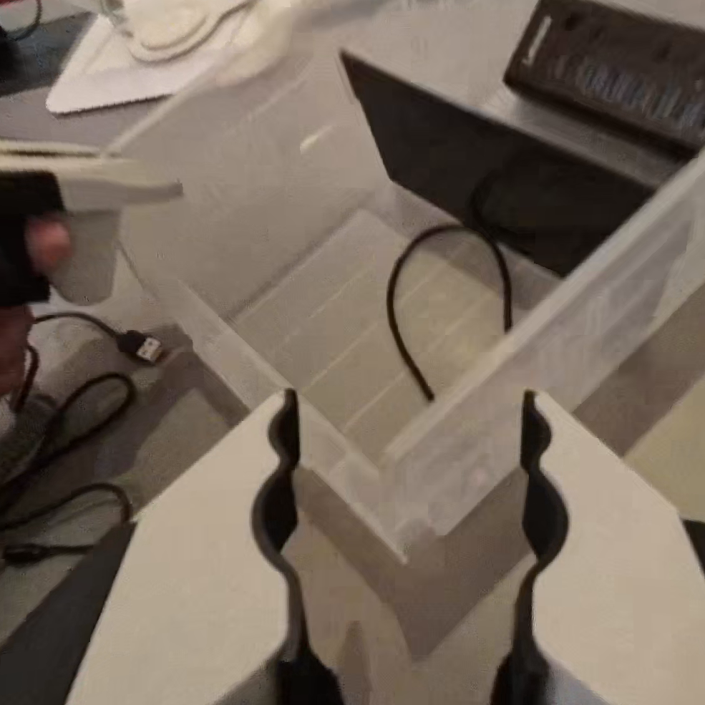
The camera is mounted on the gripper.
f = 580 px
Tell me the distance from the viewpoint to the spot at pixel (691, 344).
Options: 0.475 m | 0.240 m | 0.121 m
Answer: 0.240 m
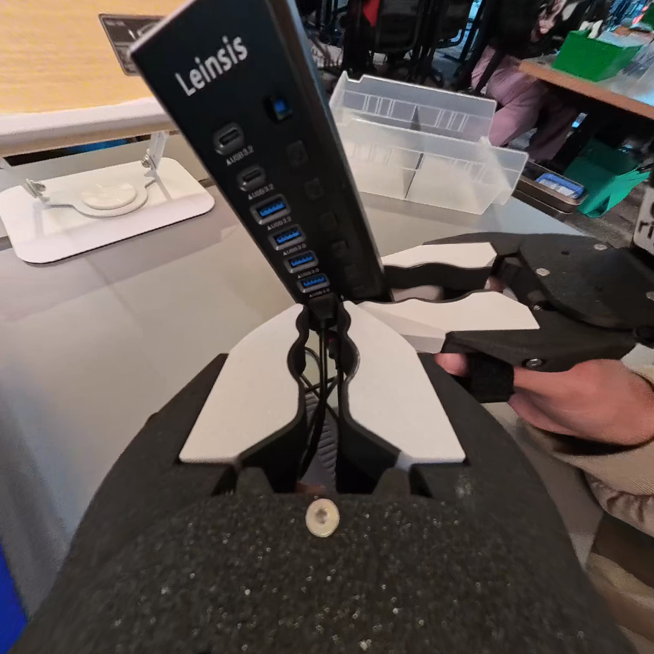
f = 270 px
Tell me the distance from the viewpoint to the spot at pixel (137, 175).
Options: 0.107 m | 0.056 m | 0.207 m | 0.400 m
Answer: 0.400 m
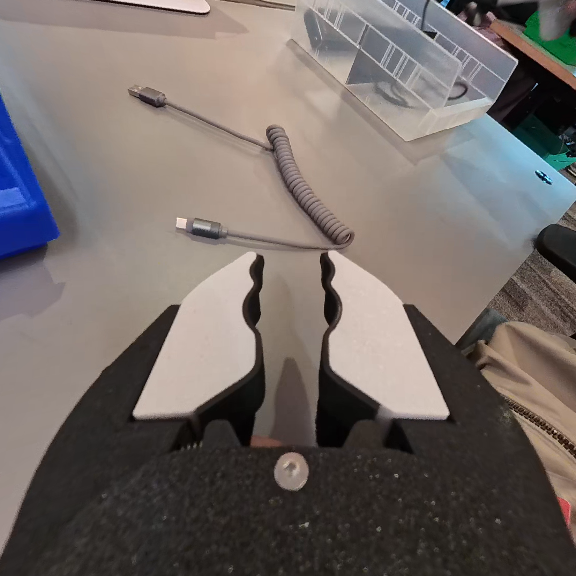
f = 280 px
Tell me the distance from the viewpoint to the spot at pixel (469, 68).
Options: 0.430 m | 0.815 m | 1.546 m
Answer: 0.430 m
